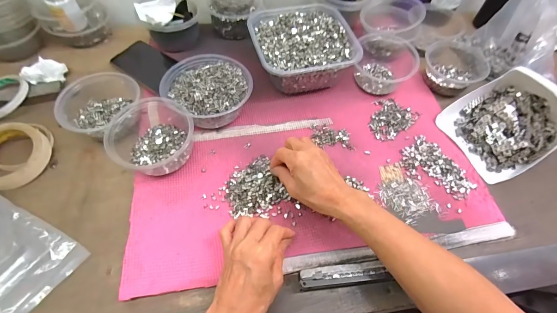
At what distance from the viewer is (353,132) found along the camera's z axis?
488 mm

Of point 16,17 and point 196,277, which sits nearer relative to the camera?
point 196,277

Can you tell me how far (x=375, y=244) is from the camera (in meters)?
0.32

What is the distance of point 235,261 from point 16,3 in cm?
59.6

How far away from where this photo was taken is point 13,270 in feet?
1.21

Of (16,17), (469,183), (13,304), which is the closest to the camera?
(13,304)

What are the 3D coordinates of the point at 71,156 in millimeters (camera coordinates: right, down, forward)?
(-317, 0, 464)

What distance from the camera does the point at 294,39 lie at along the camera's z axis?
0.52m

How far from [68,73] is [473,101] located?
2.396ft

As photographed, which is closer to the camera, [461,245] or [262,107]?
[461,245]

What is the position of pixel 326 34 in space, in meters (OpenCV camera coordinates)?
(0.088, -0.221, 0.529)

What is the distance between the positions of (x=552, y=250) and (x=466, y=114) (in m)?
0.24

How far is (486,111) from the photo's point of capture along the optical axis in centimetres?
48.6

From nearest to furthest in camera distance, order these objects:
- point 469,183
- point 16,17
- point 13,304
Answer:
point 13,304, point 469,183, point 16,17

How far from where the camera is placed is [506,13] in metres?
0.54

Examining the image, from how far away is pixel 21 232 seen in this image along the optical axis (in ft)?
1.28

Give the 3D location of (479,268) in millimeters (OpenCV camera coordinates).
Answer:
(270, 151, 380)

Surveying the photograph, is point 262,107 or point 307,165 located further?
point 262,107

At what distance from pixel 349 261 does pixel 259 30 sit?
40.6 cm

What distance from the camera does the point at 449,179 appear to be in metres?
0.44

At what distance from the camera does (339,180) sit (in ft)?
1.19

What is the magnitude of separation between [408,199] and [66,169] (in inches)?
20.12

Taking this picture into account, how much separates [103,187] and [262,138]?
24.3 centimetres
